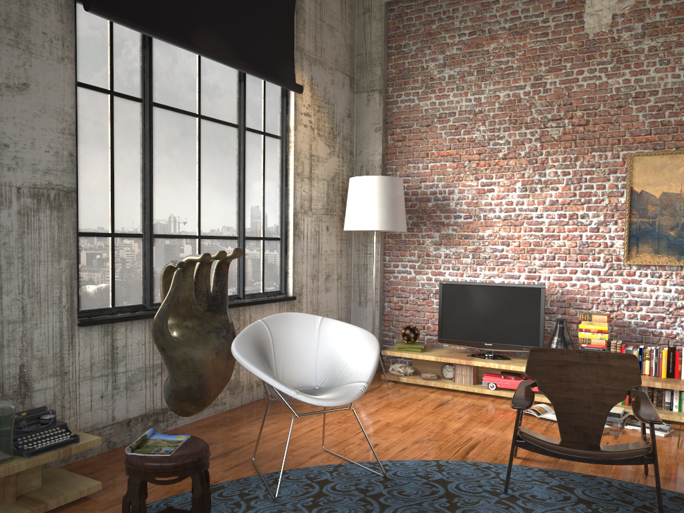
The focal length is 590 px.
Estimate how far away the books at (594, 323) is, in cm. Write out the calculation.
Endpoints: (580, 322), (608, 324)
Physical size ≈ 26.7 cm
Size in pixels = √((608 - 580)² + (324 - 322)²) = 28 px
Distance from the camera = focal length × physical size / size in pixels = 590 × 26.7 / 28 = 562.6 cm
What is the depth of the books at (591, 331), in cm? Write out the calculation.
Endpoints: (578, 330), (608, 331)
Physical size ≈ 28.8 cm
Size in pixels = √((608 - 578)² + (331 - 330)²) = 30 px
Distance from the camera = focal length × physical size / size in pixels = 590 × 28.8 / 30 = 566.4 cm
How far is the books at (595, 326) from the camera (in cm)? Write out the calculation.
Endpoints: (579, 324), (608, 327)
Physical size ≈ 28.2 cm
Size in pixels = √((608 - 579)² + (327 - 324)²) = 29 px
Distance from the camera = focal length × physical size / size in pixels = 590 × 28.2 / 29 = 573.7 cm
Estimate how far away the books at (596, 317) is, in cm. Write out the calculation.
Endpoints: (579, 316), (609, 318)
Physical size ≈ 29.6 cm
Size in pixels = √((609 - 579)² + (318 - 316)²) = 30 px
Distance from the camera = focal length × physical size / size in pixels = 590 × 29.6 / 30 = 582.1 cm
